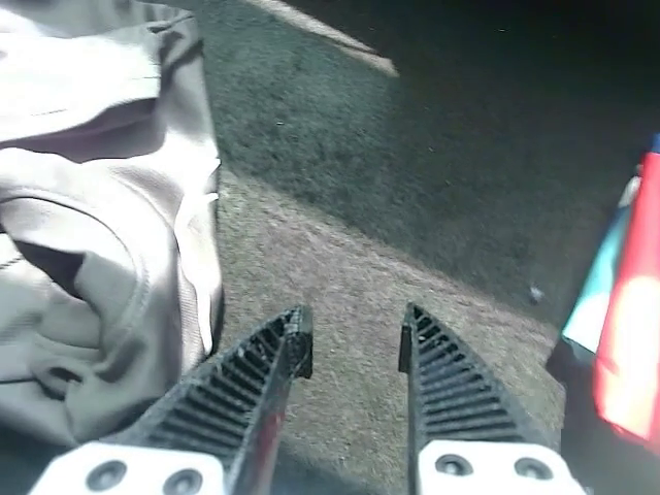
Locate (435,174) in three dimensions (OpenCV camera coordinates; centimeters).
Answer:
(6.6, -4.0, 28.0)

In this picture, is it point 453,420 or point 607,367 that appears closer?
point 453,420

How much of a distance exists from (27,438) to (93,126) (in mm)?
157

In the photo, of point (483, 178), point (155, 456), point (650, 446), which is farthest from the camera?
point (483, 178)

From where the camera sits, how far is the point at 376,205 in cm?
26.8

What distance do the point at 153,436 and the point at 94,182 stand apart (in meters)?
0.195

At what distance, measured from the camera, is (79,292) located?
229mm

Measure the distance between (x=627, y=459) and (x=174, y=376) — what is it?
0.233m

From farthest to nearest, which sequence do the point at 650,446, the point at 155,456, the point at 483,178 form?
the point at 483,178 → the point at 650,446 → the point at 155,456

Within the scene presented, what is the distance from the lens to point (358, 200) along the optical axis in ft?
0.879

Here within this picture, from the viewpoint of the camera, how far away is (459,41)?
315 millimetres

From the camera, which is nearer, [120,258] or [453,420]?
[453,420]

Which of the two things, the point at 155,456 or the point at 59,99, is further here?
the point at 59,99

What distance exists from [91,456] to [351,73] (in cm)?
26.5

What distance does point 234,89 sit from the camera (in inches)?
11.02

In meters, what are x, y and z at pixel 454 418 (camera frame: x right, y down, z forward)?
(0.025, 0.034, 0.090)

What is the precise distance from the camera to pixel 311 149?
27.5 centimetres

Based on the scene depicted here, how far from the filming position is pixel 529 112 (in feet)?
0.999

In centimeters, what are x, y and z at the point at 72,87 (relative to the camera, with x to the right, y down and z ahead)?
(-13.7, -8.4, 25.5)

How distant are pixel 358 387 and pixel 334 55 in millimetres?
201

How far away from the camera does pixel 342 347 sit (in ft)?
0.794

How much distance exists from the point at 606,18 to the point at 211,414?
39.5 centimetres

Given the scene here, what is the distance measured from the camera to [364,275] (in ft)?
0.835
